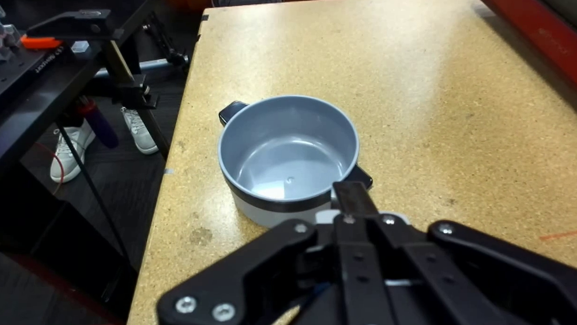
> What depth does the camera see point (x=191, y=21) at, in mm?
1907 millimeters.
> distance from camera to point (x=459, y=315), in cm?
7.4 centimeters.
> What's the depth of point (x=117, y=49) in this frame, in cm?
38.0 centimeters.
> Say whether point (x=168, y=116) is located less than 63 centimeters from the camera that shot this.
No.
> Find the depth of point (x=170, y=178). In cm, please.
35.5 centimeters.
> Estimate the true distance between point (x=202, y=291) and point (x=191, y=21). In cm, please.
205.6 centimeters.
